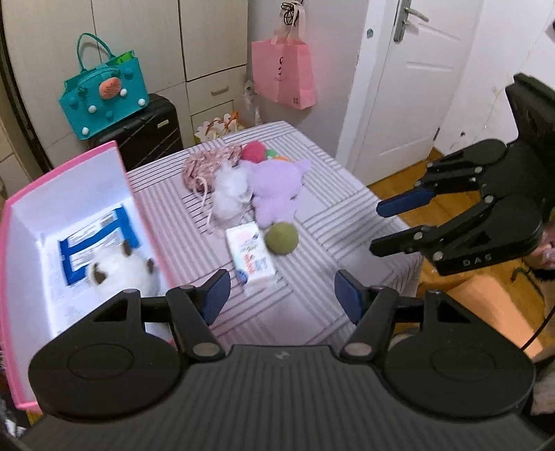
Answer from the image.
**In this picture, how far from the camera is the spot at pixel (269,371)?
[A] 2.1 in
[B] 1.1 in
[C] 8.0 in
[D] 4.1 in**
A

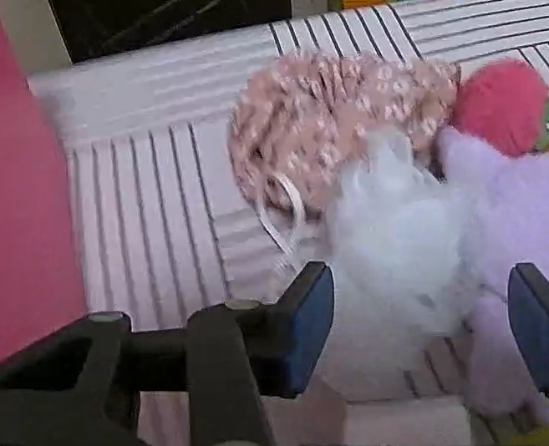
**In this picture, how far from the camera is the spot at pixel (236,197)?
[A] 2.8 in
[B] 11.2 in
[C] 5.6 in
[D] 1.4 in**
B

